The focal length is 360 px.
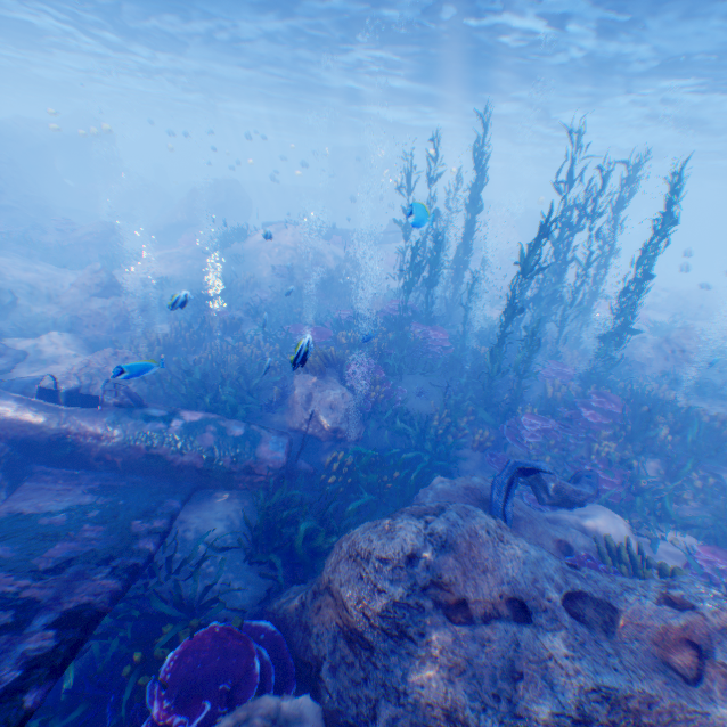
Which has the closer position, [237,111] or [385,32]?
[385,32]

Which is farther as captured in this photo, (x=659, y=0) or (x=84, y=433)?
(x=659, y=0)

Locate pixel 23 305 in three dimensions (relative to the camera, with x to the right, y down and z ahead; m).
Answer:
(-13.24, -2.23, 14.20)

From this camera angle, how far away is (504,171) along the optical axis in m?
69.9

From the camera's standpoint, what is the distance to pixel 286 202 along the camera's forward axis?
45.4 m

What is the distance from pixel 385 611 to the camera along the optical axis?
14.2 ft

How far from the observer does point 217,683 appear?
398 cm

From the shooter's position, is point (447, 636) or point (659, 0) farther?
point (659, 0)

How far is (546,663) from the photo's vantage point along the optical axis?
3860 millimetres

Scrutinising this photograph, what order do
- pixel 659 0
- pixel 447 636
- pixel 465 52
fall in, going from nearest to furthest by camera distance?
1. pixel 447 636
2. pixel 659 0
3. pixel 465 52

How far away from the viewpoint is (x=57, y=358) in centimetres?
1046

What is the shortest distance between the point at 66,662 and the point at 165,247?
105 ft

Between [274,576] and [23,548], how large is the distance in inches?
133

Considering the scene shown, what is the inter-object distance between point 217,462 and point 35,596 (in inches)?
136

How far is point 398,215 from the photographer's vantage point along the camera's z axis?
42881mm

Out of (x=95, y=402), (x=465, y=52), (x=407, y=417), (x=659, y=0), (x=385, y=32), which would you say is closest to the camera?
(x=95, y=402)

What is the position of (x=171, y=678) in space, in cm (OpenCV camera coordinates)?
(-206, 338, 391)

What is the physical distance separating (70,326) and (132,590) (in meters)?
11.9

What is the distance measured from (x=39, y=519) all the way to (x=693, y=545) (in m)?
11.4

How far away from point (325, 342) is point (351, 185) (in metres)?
38.9

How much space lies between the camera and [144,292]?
61.4ft

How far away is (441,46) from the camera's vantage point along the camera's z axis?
17.6 meters

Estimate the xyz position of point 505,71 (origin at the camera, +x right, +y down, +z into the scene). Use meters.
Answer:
(7.74, -15.92, 19.88)
